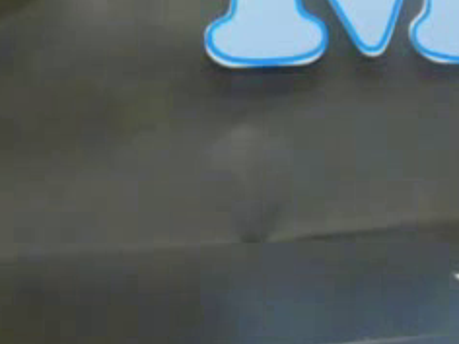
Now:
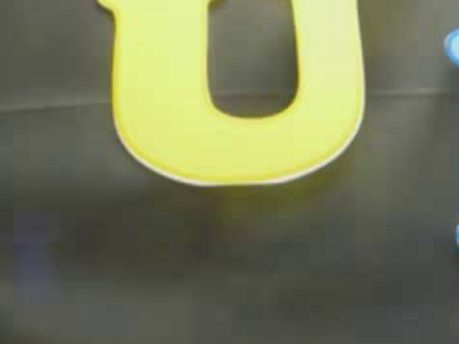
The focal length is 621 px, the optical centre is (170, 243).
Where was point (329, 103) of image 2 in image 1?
out of view
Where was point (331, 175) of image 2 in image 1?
out of view
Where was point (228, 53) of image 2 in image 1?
out of view
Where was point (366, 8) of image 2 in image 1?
out of view
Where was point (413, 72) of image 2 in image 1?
out of view
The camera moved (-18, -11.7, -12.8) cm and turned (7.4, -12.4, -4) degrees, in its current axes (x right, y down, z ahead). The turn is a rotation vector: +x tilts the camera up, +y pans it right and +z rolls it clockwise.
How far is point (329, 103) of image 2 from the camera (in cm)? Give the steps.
Match in image 1: out of view, so can't triangulate
Depth by eye ≈ 69.3 cm
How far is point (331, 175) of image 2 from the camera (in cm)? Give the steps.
Match in image 1: out of view, so can't triangulate
Depth by eye ≈ 69.8 cm
